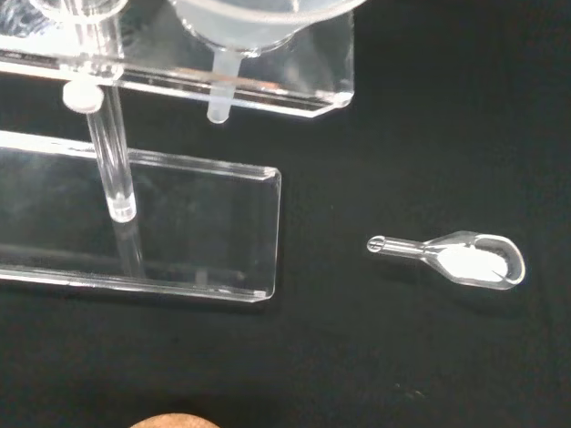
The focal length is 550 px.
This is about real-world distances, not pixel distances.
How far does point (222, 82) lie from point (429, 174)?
0.843ft

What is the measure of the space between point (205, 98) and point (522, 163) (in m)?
0.318

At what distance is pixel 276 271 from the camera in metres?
0.354

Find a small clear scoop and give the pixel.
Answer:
[465,259]

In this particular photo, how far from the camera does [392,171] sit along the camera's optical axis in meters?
0.405

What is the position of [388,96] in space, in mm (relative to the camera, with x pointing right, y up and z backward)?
(81, 92, -437)

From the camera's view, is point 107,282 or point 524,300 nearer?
point 107,282

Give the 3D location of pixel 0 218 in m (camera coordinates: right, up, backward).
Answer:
(-0.170, -0.002, -0.336)

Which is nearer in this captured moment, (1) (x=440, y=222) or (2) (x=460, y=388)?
(2) (x=460, y=388)

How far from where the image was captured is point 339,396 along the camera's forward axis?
32.6cm

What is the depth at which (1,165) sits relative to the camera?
1.153 feet

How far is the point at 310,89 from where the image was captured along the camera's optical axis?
0.629 ft

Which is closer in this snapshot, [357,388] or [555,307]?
[357,388]

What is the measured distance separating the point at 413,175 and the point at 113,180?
215 mm

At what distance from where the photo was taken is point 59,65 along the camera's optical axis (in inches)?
7.20

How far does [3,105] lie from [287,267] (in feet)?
0.712

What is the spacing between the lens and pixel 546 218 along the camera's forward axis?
0.412 m

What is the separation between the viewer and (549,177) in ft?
1.411
